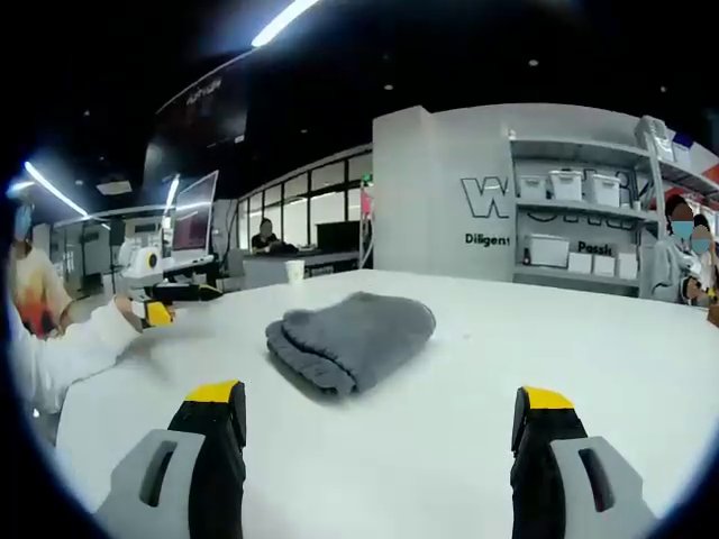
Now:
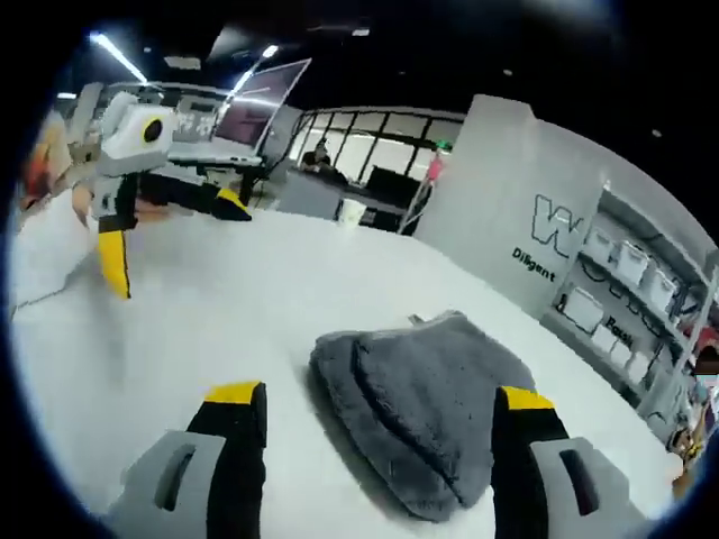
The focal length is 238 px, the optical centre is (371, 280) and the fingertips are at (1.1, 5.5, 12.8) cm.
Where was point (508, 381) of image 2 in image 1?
[394, 313]
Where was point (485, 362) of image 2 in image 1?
[377, 309]
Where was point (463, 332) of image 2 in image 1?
[361, 301]
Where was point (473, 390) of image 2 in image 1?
[362, 324]
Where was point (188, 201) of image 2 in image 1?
[185, 295]
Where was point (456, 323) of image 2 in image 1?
[356, 298]
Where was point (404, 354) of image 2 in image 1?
[318, 320]
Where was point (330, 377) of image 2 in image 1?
[275, 345]
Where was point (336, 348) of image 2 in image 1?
[273, 329]
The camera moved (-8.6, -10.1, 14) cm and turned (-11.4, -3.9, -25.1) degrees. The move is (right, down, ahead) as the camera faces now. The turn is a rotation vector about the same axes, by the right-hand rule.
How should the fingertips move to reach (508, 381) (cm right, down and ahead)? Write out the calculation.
Same point in image 1: (394, 313)
Lens distortion: too large to triangulate
Estimated depth ≈ 18.8 cm
Right of the camera ≈ 13.2 cm
Down from the camera ≈ 9.8 cm
From the fingertips = (right, down, depth) - fingertips = (13.2, 9.8, 18.8) - (1.1, 5.5, 12.8) = (12.1, 4.3, 6.0) cm
Would the fingertips close on that exact spot? no
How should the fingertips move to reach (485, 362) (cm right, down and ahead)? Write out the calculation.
Same point in image 1: (377, 309)
Lens distortion: too large to triangulate
Estimated depth ≈ 20.6 cm
Right of the camera ≈ 11.2 cm
Down from the camera ≈ 8.1 cm
From the fingertips = (right, down, depth) - fingertips = (11.2, 8.1, 20.6) - (1.1, 5.5, 12.8) = (10.1, 2.6, 7.8) cm
Would the fingertips close on that exact spot? no
